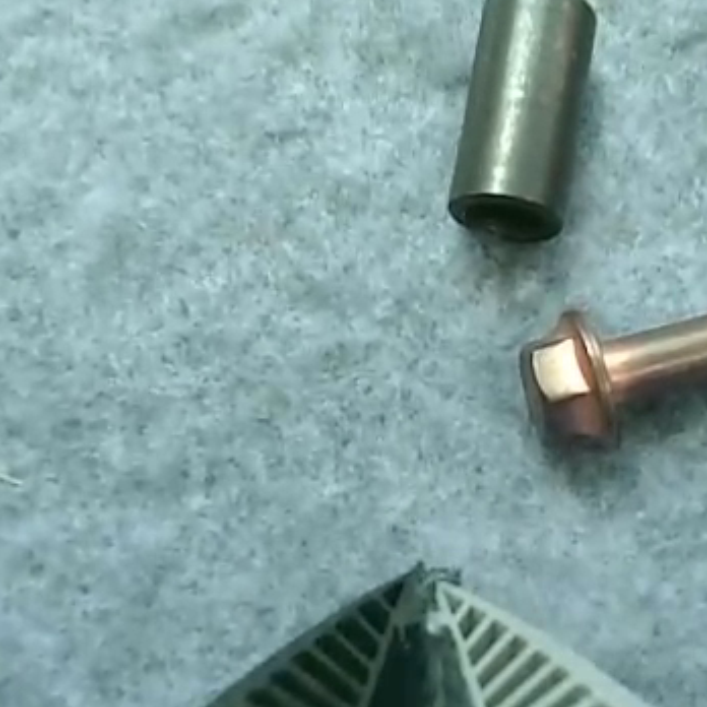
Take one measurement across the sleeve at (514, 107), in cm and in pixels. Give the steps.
Real size ≈ 1.7 cm
Opposite edges: (467, 99), (577, 119)
Size in the image = √((577 - 467)² + (119 - 99)²) = 112 px
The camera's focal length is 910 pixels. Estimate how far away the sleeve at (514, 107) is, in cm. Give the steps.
Distance from the camera = focal length × real size / size in the image = 910 × 1.7 / 112 = 13.8 cm
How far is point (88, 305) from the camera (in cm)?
14.7
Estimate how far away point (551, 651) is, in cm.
10.9
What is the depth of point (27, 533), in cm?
14.3
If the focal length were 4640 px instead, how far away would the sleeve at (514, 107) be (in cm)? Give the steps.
Distance from the camera = focal length × real size / size in the image = 4640 × 1.7 / 112 = 70.4 cm
